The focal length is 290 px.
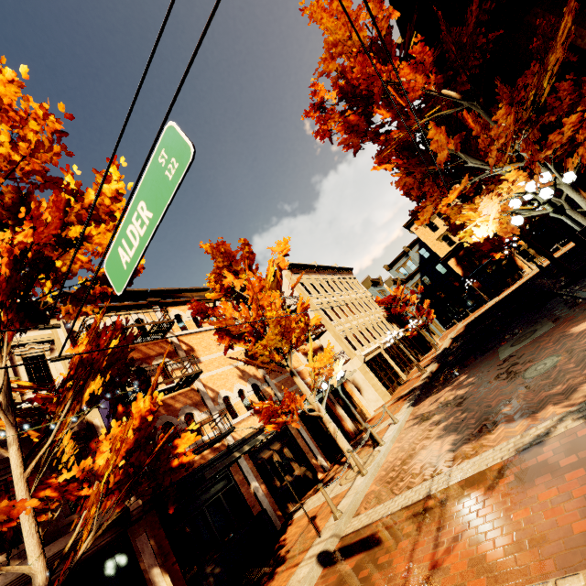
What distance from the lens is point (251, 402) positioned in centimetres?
1443

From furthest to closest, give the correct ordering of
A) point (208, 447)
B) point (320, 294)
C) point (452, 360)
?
point (320, 294), point (452, 360), point (208, 447)

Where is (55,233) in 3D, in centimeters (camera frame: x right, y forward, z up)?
(-494, 609, 123)

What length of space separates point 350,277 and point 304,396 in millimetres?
26815

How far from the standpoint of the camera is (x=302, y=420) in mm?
15922

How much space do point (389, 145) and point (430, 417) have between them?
373 inches

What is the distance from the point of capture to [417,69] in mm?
7164

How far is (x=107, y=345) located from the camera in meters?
6.48

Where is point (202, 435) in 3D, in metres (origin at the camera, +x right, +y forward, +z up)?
(-3.64, 11.83, -5.75)

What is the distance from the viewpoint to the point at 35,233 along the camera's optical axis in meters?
5.30

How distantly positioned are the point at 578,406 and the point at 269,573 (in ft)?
26.6

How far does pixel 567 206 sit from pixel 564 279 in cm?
1026

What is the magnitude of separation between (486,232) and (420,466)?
6239 millimetres

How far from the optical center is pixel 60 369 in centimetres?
1007

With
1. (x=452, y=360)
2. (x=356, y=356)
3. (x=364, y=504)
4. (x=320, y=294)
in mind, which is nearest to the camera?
(x=364, y=504)

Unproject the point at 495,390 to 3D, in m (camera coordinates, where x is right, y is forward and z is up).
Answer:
(5.76, 8.33, -2.77)

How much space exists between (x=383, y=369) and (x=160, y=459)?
20696 mm

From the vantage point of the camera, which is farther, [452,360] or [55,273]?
[452,360]

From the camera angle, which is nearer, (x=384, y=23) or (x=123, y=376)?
(x=123, y=376)

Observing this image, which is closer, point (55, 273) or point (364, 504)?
point (55, 273)

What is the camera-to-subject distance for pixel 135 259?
9.29ft

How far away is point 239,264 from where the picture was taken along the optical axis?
12945 mm

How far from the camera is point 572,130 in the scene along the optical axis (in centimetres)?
552
